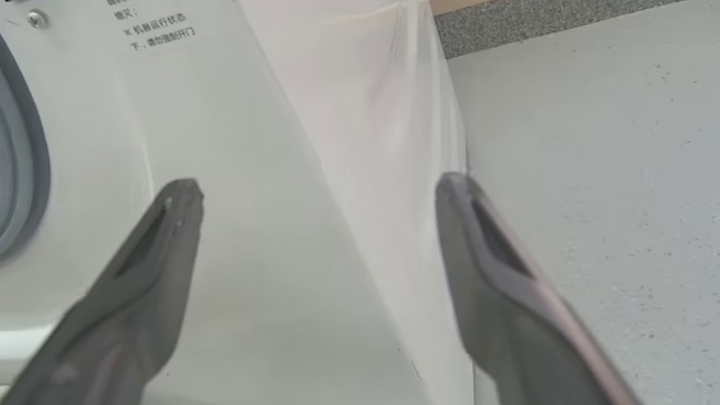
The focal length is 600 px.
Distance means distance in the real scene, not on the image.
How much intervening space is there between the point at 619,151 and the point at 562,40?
0.261 meters

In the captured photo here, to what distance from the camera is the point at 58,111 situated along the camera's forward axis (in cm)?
29.5

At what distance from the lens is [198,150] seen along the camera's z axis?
0.277m

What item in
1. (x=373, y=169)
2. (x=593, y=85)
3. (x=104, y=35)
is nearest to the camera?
(x=104, y=35)

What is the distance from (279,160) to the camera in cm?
27.5

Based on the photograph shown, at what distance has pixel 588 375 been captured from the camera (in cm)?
7.4

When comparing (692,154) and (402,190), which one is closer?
(402,190)

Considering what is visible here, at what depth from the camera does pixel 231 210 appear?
11.98 inches

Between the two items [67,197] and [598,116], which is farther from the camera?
[598,116]

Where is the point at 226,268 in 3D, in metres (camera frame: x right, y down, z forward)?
(-0.075, 0.037, 0.341)

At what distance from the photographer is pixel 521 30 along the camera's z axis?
3.046 ft

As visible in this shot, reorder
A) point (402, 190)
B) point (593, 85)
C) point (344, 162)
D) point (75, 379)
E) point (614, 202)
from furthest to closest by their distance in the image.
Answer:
point (593, 85) > point (614, 202) > point (402, 190) > point (344, 162) > point (75, 379)

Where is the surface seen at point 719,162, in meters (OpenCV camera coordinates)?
(0.387, -0.044, 0.667)

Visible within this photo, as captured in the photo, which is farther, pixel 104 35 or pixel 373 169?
pixel 373 169

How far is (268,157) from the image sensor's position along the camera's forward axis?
0.905 feet

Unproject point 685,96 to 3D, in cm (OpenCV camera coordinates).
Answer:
(40.0, -13.1, 74.9)

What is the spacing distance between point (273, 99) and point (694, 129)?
24.55 inches

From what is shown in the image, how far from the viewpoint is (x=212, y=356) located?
0.413 meters

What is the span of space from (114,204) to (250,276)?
8.9cm

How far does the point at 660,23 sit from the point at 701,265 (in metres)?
0.424

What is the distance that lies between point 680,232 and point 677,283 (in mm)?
63

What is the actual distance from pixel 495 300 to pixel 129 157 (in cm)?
26.1

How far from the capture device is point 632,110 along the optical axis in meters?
0.762
